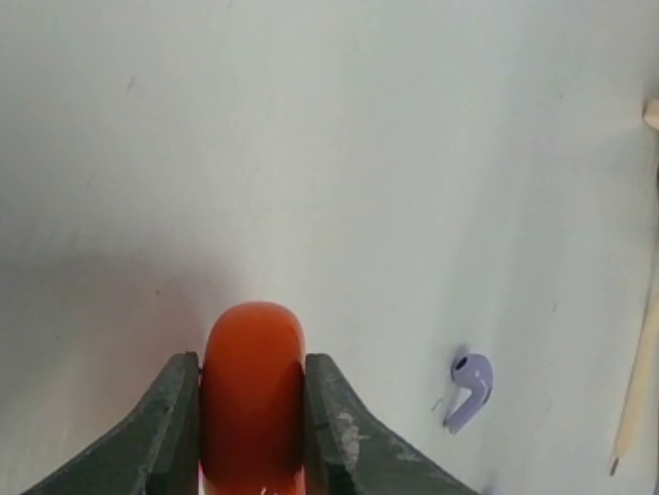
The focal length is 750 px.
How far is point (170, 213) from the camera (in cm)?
16.7
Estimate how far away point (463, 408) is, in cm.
29.5
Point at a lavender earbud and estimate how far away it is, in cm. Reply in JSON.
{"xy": [470, 369], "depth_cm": 29.2}
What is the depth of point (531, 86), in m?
0.312
